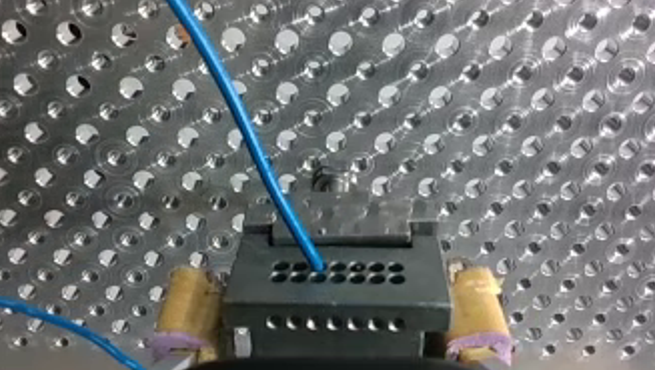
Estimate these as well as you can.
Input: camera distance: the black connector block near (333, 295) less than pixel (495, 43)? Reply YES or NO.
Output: YES
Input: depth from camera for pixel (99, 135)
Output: 24.1 cm
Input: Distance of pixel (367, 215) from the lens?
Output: 12.5 cm
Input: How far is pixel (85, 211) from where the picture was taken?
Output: 25.7 cm
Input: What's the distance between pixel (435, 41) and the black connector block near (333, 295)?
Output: 14.1 cm
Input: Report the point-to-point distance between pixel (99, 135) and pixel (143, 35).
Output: 4.6 cm
